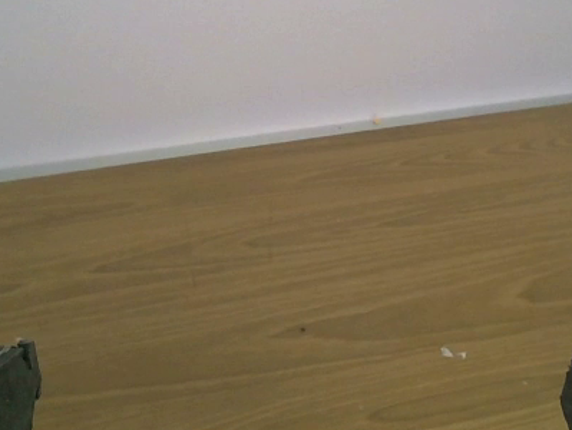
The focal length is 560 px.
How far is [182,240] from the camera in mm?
474

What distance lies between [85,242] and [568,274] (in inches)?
15.53

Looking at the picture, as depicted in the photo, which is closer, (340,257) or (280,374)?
(280,374)

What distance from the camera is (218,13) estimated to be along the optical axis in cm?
49.2

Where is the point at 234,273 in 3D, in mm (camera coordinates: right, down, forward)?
(-41, 45, 451)

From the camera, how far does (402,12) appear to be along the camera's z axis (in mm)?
533

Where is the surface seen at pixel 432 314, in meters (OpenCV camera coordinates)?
(0.109, 0.074, 0.424)

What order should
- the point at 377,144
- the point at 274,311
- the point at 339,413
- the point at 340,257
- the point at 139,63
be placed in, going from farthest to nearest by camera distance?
the point at 377,144, the point at 139,63, the point at 340,257, the point at 274,311, the point at 339,413

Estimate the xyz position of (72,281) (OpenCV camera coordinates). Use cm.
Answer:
(-16.7, 5.2, 44.4)

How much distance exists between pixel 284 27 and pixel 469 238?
0.25 m

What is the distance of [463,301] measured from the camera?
17.00 inches

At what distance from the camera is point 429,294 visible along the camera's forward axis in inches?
17.17

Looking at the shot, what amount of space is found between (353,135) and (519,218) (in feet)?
0.59

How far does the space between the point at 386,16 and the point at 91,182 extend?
0.32 meters

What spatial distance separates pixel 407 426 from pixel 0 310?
30.3cm

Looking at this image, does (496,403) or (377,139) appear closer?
(496,403)

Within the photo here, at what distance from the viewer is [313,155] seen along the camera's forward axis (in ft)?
1.81

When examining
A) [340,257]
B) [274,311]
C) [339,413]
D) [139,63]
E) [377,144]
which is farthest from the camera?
[377,144]

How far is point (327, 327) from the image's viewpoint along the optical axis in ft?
1.37

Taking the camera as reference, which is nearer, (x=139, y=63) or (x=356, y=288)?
(x=356, y=288)

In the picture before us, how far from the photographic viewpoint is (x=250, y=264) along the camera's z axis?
0.46 metres

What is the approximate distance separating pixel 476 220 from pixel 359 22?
217mm

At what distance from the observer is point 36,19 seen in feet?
1.51
